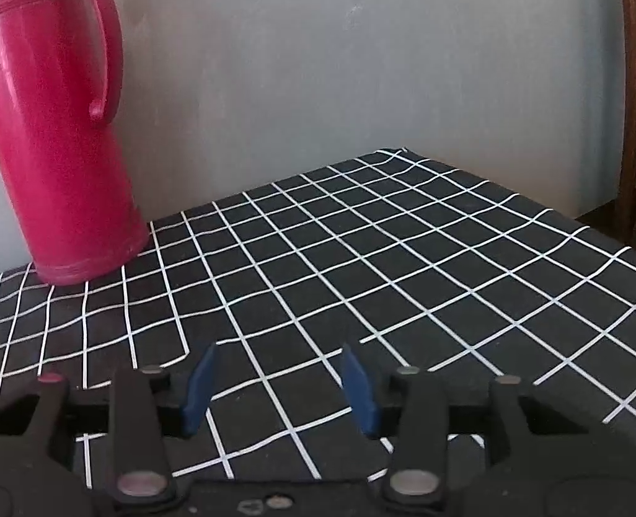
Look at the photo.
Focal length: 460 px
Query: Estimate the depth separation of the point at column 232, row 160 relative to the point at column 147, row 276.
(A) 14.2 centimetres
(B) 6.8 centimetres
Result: A
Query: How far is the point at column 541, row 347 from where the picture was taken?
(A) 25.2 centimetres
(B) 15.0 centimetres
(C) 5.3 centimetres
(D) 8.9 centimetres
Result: A
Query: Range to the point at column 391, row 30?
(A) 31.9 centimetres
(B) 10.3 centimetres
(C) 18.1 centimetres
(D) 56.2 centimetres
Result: D
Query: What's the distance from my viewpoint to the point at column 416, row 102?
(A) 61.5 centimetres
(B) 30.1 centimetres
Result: A
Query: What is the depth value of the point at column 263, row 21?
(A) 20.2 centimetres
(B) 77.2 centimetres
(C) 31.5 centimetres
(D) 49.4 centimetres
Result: D
